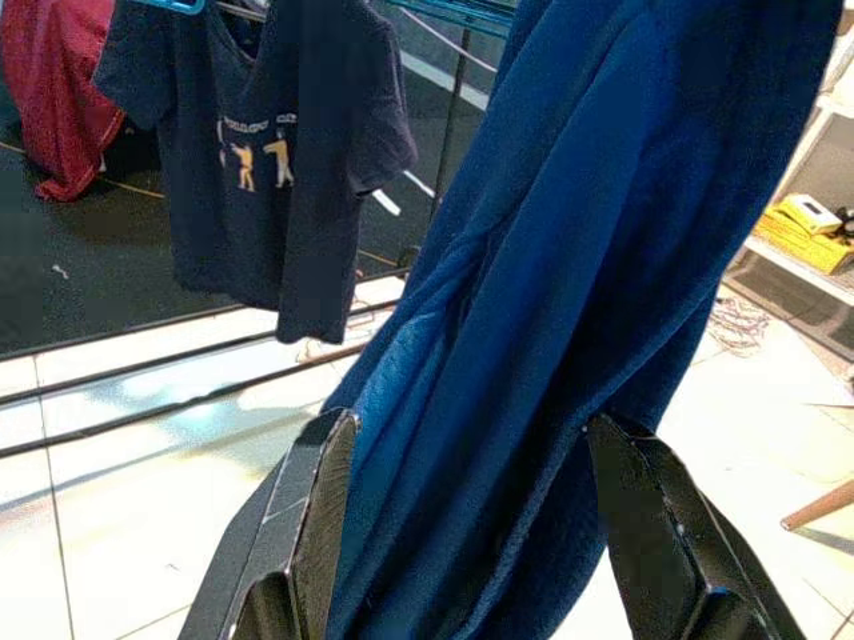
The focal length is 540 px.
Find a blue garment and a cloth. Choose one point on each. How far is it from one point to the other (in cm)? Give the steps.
Blue garment: at (623, 166), depth ≈ 9.3 cm
Cloth: at (264, 190), depth ≈ 68.7 cm
Gap across the image ≈ 27.9 cm
Depth gap = 68.7 − 9.3 = 59.4 cm
Distance = √(gap across the image² + depth gap²) = √(27.9² + 59.4²) = 65.6 cm
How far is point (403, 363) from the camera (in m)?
0.118
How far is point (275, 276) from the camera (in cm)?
75.1
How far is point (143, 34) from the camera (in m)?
0.585
